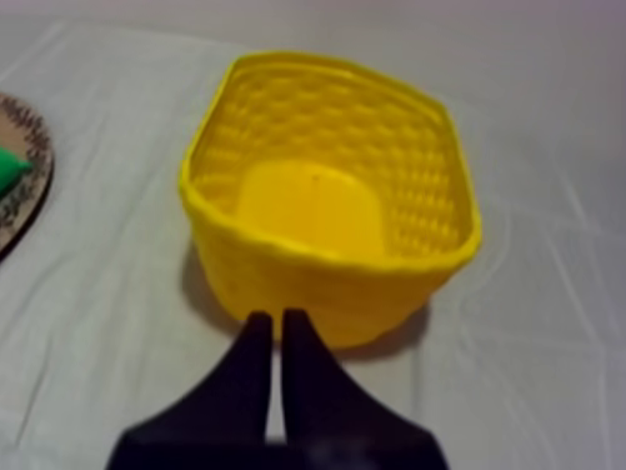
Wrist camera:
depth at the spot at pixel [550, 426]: 31cm
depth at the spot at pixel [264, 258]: 24cm
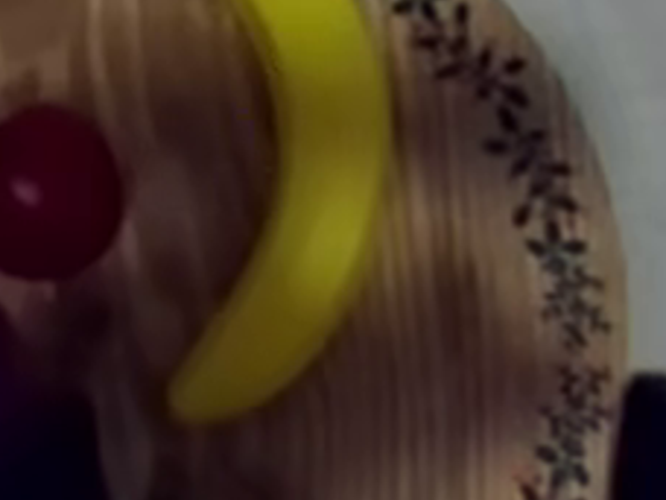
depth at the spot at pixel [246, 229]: 33cm
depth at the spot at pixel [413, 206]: 34cm
